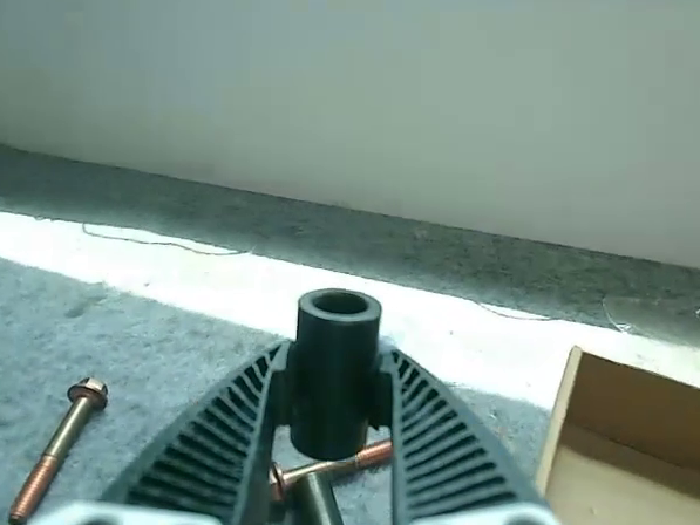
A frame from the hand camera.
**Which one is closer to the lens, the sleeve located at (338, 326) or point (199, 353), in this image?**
The sleeve located at (338, 326)

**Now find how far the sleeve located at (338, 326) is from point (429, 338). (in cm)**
Roughly 24 cm

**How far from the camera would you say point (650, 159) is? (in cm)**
Roughly 40 cm

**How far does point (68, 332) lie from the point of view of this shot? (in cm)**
Roughly 35 cm

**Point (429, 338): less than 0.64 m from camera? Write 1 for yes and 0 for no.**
1

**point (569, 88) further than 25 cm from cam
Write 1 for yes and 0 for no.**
1

